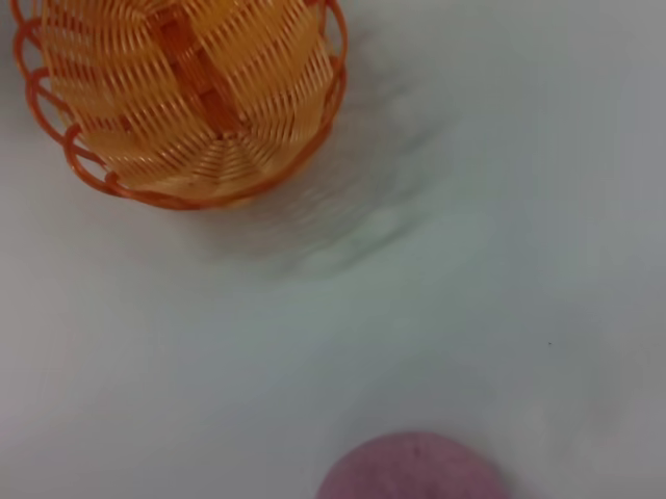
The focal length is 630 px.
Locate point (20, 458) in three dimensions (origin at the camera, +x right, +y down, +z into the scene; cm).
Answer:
(-12.3, 8.1, 24.6)

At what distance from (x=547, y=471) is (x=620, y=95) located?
0.161m

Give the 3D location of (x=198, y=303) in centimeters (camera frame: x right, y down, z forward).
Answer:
(-5.9, 2.2, 26.1)

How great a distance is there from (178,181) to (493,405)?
0.151 m

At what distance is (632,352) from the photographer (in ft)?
0.782

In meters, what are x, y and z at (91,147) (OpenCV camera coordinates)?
(-0.097, -0.041, 0.248)

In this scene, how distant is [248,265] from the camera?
265mm

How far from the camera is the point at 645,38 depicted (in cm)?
28.3

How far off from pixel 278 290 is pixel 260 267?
0.51 inches

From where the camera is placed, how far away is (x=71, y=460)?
244 millimetres

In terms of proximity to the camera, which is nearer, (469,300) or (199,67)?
(469,300)

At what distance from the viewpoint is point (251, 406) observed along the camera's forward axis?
24.4 centimetres

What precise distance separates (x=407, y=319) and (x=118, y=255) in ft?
0.415

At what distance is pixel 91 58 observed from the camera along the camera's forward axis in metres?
0.281

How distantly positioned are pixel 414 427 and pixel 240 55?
181 millimetres

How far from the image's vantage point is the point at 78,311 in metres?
0.264

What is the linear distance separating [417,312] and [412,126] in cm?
8.5

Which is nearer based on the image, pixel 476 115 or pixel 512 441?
pixel 512 441

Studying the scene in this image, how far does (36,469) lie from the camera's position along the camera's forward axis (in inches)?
9.60

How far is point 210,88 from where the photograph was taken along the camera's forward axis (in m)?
0.288

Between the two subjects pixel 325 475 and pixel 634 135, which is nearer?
pixel 325 475
